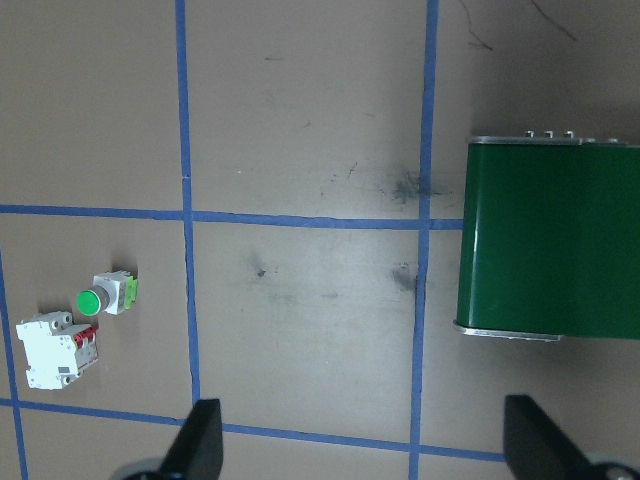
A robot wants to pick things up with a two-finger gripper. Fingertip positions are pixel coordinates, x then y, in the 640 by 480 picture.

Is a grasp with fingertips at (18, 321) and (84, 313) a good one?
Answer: Yes

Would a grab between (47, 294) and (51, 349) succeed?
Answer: No

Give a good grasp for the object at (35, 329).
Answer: [[61, 307], [78, 381]]

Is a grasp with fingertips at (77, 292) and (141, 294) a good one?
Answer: Yes

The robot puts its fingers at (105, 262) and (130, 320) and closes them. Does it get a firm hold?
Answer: Yes

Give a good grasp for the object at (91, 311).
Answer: [[96, 322], [123, 261]]

